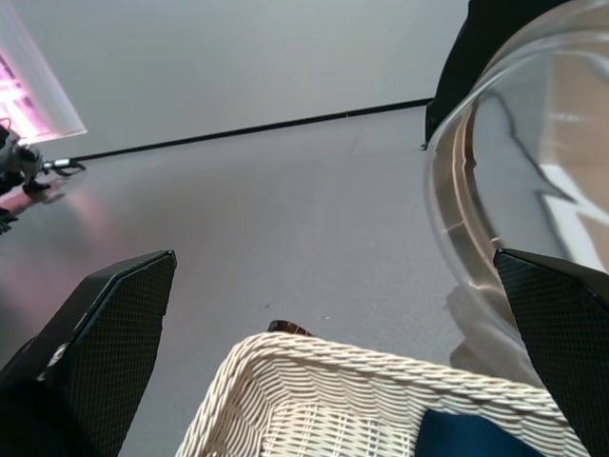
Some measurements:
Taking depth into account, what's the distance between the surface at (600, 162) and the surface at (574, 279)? 235 millimetres
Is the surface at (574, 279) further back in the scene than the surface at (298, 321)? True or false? false
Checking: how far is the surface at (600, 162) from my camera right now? 250 millimetres
